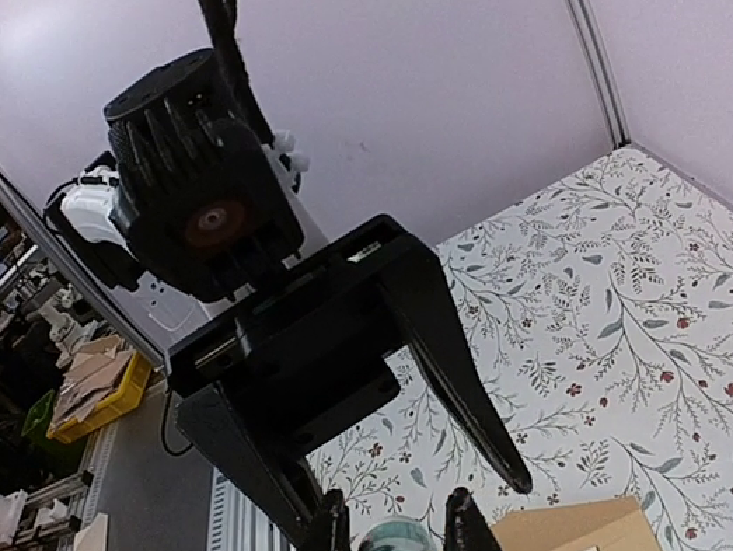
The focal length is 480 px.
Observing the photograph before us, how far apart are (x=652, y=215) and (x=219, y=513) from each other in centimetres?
75.8

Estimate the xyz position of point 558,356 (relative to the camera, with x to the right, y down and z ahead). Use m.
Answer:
(0.226, 0.097, 0.528)

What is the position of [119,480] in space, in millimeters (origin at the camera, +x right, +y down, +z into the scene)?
(-478, 394, 782)

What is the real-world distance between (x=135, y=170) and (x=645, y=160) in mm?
813

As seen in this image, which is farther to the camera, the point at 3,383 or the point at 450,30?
the point at 3,383

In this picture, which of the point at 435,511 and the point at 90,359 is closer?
the point at 435,511

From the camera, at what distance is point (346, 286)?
0.502ft

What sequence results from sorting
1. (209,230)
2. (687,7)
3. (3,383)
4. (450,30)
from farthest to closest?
(3,383) → (450,30) → (687,7) → (209,230)

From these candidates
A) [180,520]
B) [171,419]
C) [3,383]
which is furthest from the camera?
[3,383]

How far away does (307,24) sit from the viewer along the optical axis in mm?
652

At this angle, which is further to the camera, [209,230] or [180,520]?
[180,520]

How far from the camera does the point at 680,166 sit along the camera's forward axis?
0.64 meters

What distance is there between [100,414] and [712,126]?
1255mm

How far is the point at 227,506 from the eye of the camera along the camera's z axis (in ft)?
2.00

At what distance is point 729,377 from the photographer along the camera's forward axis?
381 millimetres

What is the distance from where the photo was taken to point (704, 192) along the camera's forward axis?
22.47 inches

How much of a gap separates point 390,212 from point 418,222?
0.06 m

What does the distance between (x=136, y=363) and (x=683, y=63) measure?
113.8cm

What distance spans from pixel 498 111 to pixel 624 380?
19.89 inches

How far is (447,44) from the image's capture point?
69.2 cm

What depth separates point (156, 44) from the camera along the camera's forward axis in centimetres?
63.0

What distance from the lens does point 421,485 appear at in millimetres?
498

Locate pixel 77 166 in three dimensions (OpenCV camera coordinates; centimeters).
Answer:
(-50.4, -18.5, 71.4)
